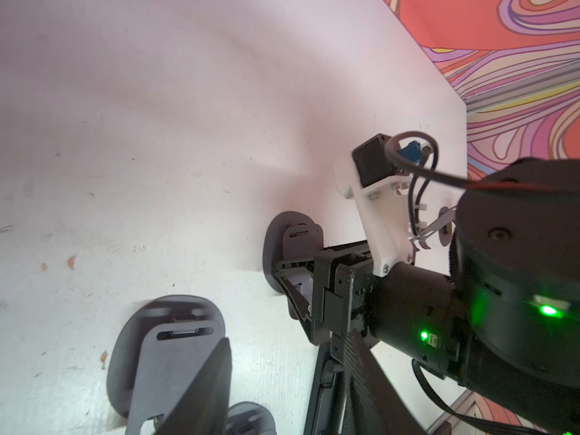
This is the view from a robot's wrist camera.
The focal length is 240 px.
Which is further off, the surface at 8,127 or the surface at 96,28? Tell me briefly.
My answer is the surface at 96,28.
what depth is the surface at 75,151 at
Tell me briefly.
14.9 cm from the camera.
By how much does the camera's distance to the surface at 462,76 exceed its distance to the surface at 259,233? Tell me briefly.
I'd say 40.6 cm.
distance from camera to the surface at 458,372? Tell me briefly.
About 14.0 cm from the camera.
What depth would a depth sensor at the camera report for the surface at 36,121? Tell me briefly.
About 13.7 cm.
